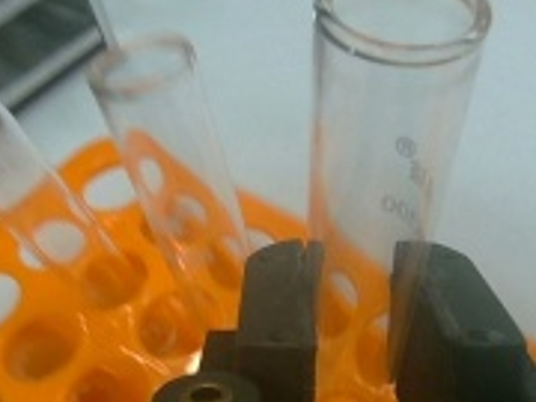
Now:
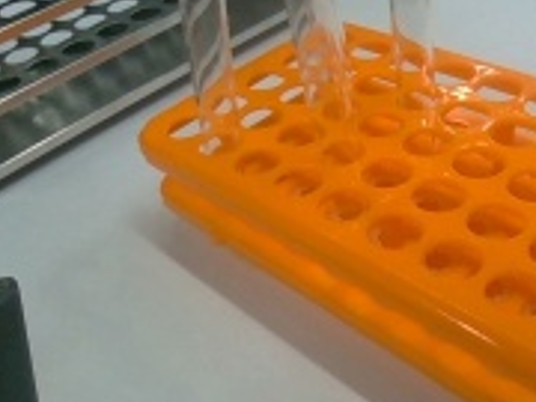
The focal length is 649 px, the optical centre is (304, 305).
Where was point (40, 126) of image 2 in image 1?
out of view
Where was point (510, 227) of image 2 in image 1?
out of view
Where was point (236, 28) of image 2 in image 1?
out of view
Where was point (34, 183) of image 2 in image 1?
out of view
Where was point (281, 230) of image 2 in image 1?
out of view
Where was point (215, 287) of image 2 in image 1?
out of view
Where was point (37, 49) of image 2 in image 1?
out of view
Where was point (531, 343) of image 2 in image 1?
out of view
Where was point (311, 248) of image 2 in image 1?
out of view
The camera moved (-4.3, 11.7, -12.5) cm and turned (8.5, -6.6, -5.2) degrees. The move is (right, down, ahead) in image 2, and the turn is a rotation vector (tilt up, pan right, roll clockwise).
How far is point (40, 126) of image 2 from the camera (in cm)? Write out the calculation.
Same point in image 1: out of view, so can't triangulate
Estimated depth ≈ 34.5 cm
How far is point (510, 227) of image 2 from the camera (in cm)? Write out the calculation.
Same point in image 1: out of view, so can't triangulate
Estimated depth ≈ 20.4 cm
